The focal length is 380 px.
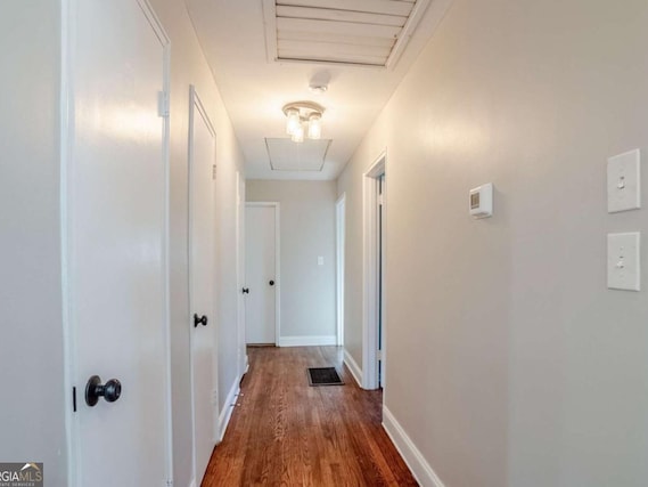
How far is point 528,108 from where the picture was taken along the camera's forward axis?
1.14 m

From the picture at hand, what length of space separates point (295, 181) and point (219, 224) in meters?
2.79

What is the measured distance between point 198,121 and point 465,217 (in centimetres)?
140

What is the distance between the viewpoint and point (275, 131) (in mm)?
3303

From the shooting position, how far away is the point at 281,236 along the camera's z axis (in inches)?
207

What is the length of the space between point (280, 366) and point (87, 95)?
3763 mm

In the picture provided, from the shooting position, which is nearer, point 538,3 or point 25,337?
point 25,337

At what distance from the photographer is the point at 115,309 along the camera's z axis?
39.7 inches

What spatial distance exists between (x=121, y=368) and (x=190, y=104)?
50.4 inches

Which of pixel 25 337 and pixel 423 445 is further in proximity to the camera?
pixel 423 445

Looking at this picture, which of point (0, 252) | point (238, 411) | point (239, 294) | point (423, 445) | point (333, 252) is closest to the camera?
point (0, 252)

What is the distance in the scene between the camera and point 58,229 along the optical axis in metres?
0.77

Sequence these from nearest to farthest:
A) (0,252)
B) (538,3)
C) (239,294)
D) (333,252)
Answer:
(0,252) → (538,3) → (239,294) → (333,252)

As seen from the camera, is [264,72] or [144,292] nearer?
[144,292]

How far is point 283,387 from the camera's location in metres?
3.53

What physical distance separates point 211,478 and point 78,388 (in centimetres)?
161

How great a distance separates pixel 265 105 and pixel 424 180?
4.51 ft

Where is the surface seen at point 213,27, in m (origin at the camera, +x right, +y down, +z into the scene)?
(-0.53, -1.04, 1.85)

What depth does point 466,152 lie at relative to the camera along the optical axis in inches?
60.9

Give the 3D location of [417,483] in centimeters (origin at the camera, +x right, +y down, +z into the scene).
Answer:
(50, 128, 201)

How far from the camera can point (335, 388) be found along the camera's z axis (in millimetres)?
3506

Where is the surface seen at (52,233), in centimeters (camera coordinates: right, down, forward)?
(-53, -2, 76)

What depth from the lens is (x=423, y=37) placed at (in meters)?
1.89
